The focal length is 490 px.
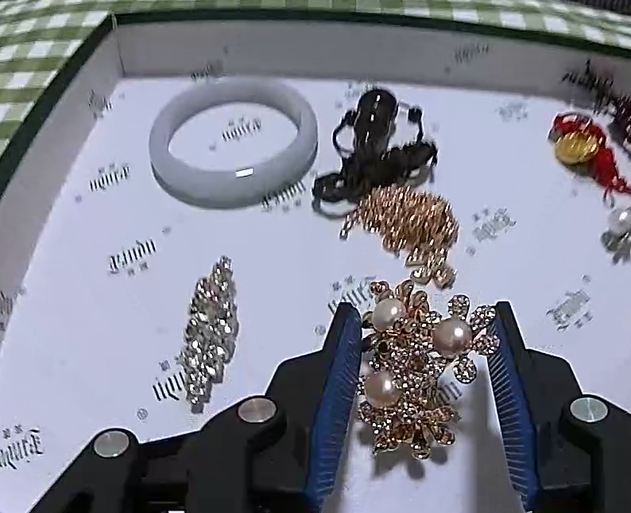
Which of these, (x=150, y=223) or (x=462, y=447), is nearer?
(x=462, y=447)

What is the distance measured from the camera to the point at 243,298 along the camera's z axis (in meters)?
0.154

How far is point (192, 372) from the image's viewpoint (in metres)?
0.136

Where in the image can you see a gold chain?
(410, 225)

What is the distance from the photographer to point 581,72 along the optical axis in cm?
20.5

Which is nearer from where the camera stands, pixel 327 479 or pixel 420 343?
pixel 327 479

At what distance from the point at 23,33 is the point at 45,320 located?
226 mm

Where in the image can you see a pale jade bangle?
(235,145)

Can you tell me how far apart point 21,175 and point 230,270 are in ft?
0.287

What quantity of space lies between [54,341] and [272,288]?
7.6 cm

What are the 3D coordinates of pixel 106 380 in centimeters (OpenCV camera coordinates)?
(-6.5, 3.8, 13.6)

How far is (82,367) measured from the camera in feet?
0.454

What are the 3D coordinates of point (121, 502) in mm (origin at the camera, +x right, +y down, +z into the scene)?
(-32, 38, 66)

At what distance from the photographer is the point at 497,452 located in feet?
0.402

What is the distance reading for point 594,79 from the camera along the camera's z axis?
205 millimetres

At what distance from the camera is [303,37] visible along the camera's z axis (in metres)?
0.208

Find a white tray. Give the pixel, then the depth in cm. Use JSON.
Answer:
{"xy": [346, 50], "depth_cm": 21.1}

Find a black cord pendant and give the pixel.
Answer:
(378,145)

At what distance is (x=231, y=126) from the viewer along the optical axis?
0.661ft

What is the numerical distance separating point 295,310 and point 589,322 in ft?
0.318

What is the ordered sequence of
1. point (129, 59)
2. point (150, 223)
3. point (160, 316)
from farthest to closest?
point (129, 59), point (150, 223), point (160, 316)
